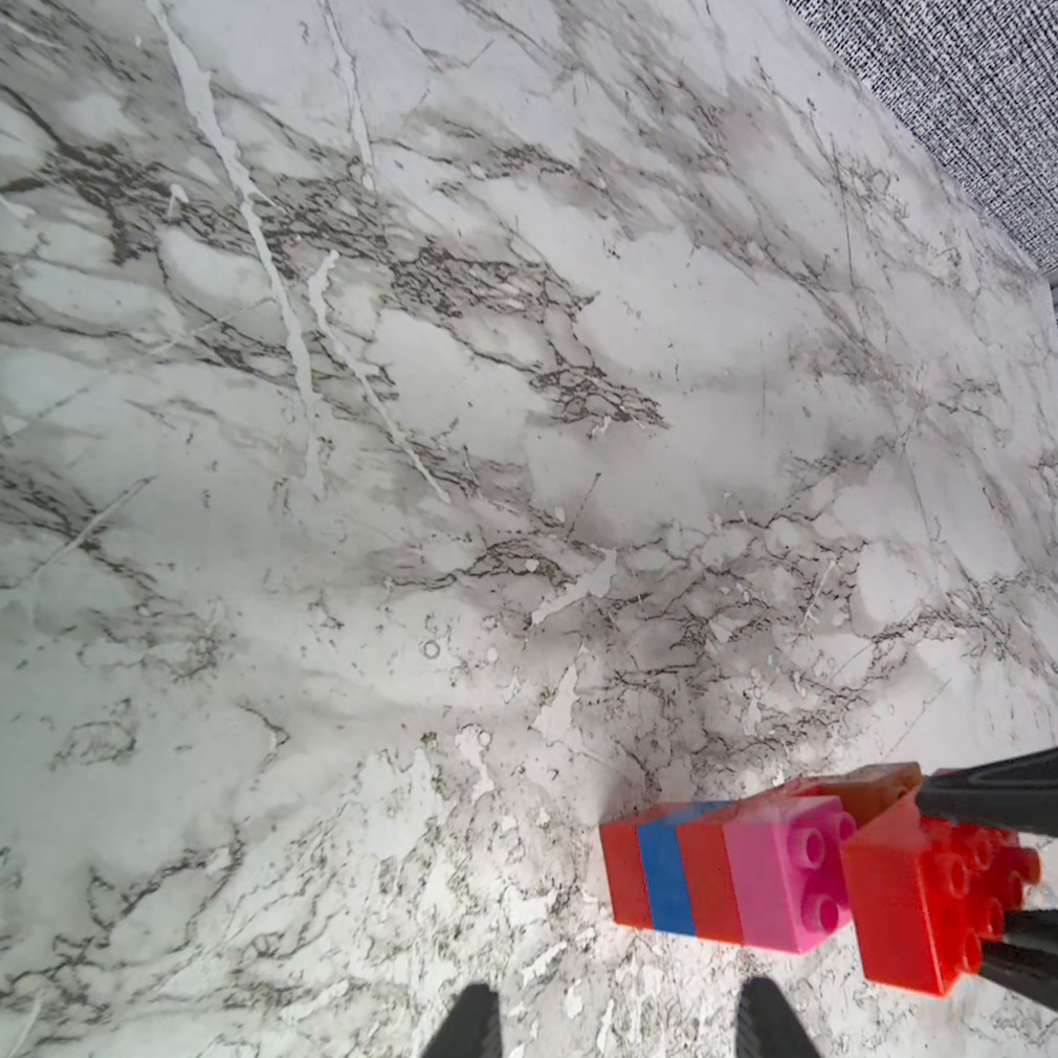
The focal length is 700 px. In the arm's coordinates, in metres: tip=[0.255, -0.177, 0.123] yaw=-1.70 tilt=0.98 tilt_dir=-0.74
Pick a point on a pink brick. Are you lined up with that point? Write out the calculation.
Pink brick: at (786, 839)
Spot straight below the gripper: (609, 1011)
Gap right in the picture ≈ 0.087 m
Gap up in the picture ≈ 0.019 m
Picture right, in the arm's axes = (cos(yaw), sin(yaw)) = (cos(-1.70), sin(-1.70)) = (-0.129, -0.992)
Picture up, in the arm's axes = (-sin(yaw), cos(yaw)) = (0.992, -0.129)
Move = gap right × picture right + gap up × picture up = 0.087 × (-0.129, -0.992) + 0.019 × (0.992, -0.129) = (0.008, -0.089) m
Target = tip + move = (0.255, -0.177) + (0.008, -0.089) = (0.263, -0.266) m
Length of the move = √(0.008² + (-0.089)²) = 0.089 m
Lined up (within 0.02 m)? 0.089 ≥ 0.02, so no
